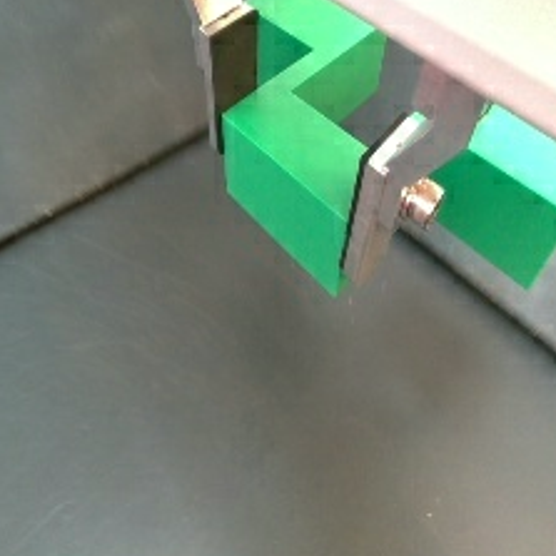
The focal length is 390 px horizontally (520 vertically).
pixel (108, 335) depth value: 222 mm
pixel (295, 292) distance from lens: 250 mm
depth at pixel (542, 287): 239 mm
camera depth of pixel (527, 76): 61 mm
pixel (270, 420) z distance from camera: 204 mm
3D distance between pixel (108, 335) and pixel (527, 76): 217 mm
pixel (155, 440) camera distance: 193 mm
